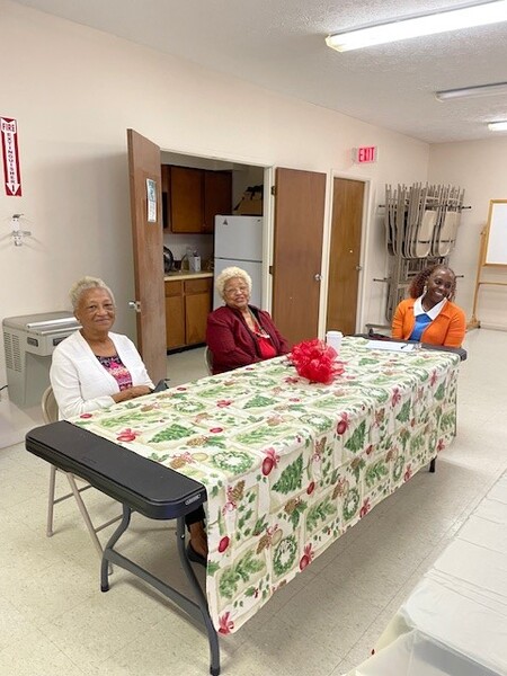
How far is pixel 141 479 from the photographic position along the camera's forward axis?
133 cm

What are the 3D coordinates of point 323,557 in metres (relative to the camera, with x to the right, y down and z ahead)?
(0.32, 0.98, 2.16)

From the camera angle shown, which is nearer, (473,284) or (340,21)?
(340,21)

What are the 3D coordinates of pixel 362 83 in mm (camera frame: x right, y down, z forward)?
(945, -2207, 4176)

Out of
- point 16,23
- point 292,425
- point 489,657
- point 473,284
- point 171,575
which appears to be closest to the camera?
point 489,657

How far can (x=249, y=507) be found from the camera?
1429 mm

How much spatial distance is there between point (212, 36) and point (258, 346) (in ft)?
6.82

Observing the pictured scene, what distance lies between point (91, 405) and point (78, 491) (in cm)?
36

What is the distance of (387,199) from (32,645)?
19.5ft

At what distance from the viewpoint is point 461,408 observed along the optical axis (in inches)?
154

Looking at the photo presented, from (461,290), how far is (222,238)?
421cm

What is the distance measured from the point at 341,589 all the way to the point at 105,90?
329 centimetres

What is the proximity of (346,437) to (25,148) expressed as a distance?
8.47ft

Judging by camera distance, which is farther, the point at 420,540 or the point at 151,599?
the point at 420,540

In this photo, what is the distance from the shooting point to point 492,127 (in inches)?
234

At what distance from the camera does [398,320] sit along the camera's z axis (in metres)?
3.33

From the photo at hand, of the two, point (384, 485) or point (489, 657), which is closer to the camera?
point (489, 657)

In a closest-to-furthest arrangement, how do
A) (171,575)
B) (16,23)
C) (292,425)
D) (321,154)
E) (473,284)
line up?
1. (292,425)
2. (171,575)
3. (16,23)
4. (321,154)
5. (473,284)

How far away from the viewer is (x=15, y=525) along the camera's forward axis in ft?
7.68

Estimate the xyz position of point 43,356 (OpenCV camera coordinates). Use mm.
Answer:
(-1253, 111, 2867)

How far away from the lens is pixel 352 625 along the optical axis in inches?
70.1

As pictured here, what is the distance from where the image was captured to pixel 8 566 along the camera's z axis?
206 cm

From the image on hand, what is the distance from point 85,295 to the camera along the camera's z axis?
2.21 metres
